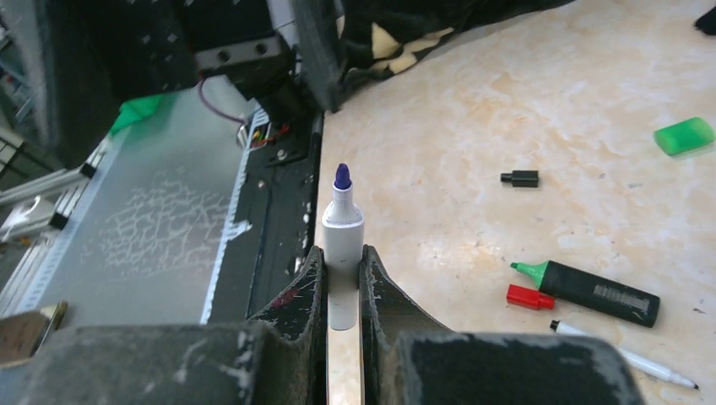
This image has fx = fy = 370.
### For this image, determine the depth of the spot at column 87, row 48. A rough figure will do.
The spot at column 87, row 48 sits about 15 cm away.

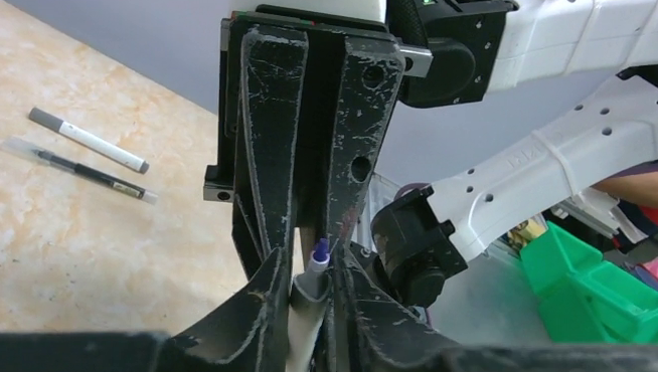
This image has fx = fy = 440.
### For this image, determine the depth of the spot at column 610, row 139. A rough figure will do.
The spot at column 610, row 139 sits about 34 cm away.

